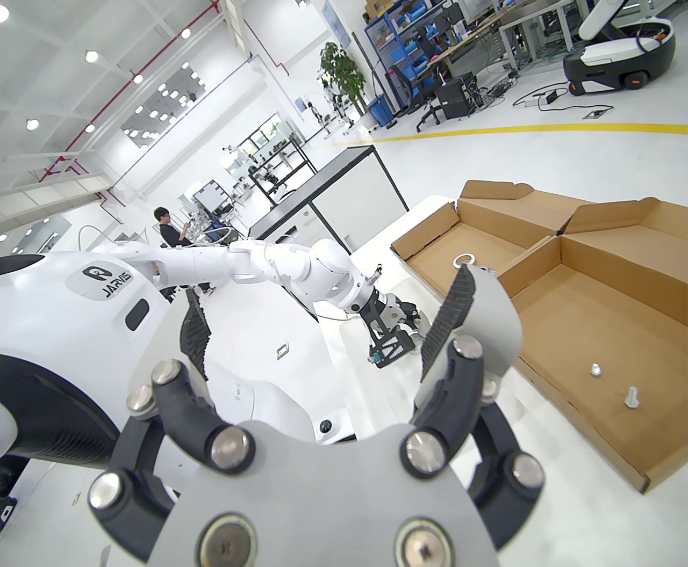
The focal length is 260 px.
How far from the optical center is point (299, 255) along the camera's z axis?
17.02 inches

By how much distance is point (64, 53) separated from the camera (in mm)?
3158

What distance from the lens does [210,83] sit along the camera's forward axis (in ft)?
17.09

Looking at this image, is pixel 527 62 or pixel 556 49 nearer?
pixel 556 49

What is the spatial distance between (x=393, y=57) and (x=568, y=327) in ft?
16.11

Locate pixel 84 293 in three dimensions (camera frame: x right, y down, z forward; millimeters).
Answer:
(-318, 24, 326)

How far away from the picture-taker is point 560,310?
1.358ft

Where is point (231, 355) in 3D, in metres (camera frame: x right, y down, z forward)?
(-1.009, 0.811, 2.624)

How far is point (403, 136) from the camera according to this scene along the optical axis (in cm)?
414.2

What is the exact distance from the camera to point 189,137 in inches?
214.52

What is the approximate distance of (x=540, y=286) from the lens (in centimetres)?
46.5

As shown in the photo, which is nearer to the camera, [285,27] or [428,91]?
[428,91]

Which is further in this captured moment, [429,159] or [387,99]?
[387,99]

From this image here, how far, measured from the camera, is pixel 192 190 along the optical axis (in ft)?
18.22

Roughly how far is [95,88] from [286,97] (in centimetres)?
336.3

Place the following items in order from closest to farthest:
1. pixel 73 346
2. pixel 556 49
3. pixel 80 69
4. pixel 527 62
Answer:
pixel 73 346, pixel 556 49, pixel 527 62, pixel 80 69

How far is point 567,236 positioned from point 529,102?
3.11m

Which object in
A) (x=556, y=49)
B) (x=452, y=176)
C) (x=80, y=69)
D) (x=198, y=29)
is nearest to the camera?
(x=452, y=176)

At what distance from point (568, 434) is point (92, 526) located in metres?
3.15

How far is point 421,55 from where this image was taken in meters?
3.58

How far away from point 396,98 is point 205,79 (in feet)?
12.94

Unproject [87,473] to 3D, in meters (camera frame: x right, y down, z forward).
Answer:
(-2.438, 1.997, 2.415)

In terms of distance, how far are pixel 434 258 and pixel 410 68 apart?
4.11 m
